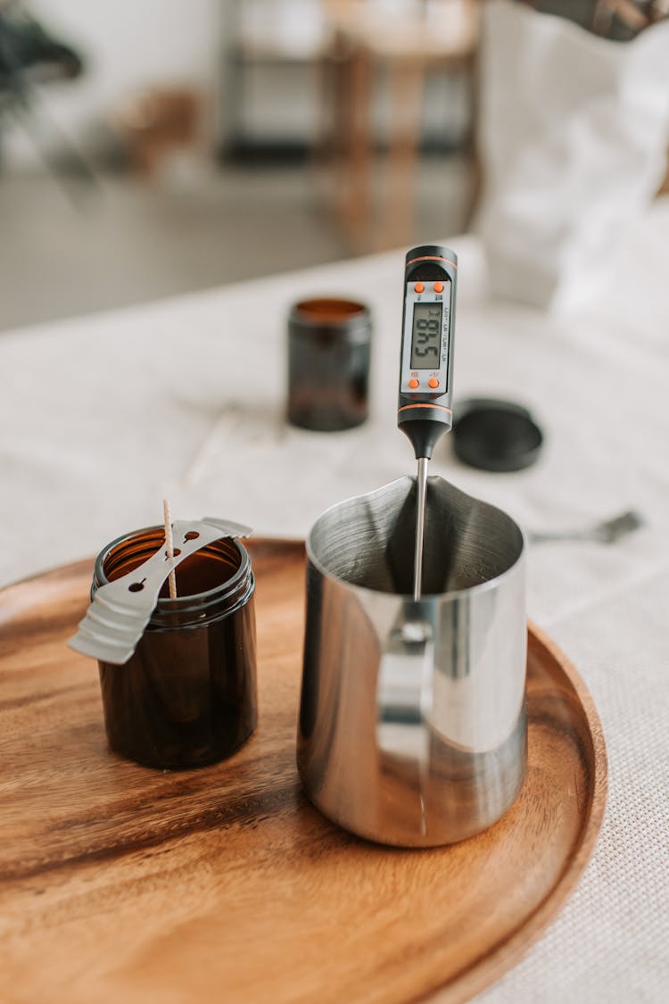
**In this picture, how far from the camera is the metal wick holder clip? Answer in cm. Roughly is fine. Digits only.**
60

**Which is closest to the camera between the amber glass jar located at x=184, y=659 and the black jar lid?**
amber glass jar

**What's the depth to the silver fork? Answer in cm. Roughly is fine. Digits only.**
89

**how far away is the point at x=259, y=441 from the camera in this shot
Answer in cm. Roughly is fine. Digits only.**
100

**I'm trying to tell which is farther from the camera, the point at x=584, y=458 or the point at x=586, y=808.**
point at x=584, y=458

